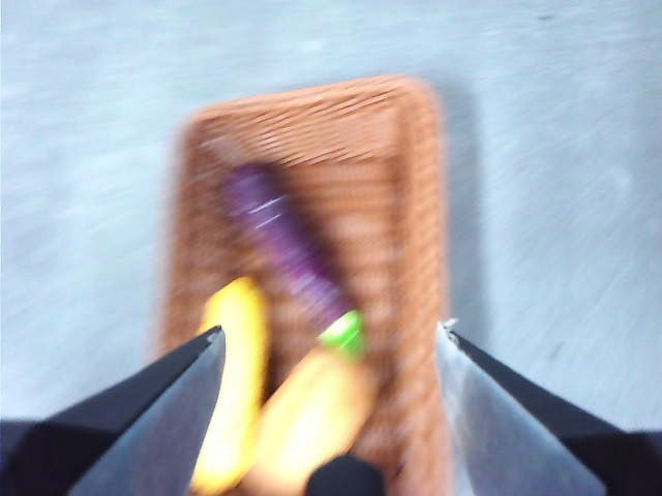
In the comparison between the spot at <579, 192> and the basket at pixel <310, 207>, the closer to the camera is the spot at <579, 192>.
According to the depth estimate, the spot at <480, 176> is 33.7 cm from the camera.
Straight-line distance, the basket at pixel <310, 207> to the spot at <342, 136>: 6.0 cm.
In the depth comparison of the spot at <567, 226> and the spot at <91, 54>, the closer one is the spot at <567, 226>.
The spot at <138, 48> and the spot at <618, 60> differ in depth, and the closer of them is the spot at <618, 60>.
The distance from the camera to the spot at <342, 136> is 34.2 cm.
